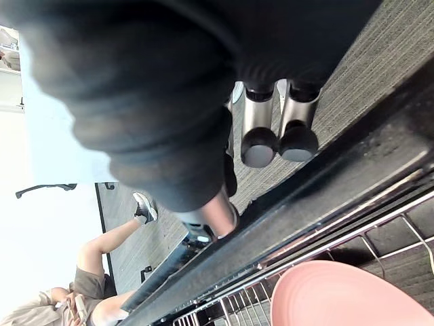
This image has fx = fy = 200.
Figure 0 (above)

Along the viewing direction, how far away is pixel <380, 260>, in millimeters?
226 millimetres
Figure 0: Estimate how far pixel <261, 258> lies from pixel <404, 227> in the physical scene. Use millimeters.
171 millimetres
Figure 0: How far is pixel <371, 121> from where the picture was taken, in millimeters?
69 millimetres
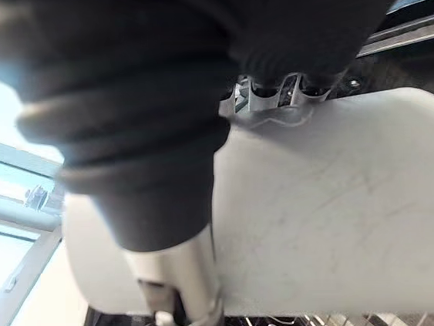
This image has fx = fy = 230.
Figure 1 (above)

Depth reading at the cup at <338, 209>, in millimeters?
79 millimetres
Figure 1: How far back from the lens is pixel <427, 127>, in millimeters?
83 millimetres
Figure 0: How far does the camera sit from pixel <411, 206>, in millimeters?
124 millimetres
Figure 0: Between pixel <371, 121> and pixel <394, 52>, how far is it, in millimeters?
747 millimetres
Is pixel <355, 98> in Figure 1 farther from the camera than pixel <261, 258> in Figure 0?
no
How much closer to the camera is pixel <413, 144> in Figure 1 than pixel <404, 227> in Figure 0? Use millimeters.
112 millimetres
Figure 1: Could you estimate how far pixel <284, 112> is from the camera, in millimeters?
100 millimetres
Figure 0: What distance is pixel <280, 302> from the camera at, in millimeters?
342 millimetres
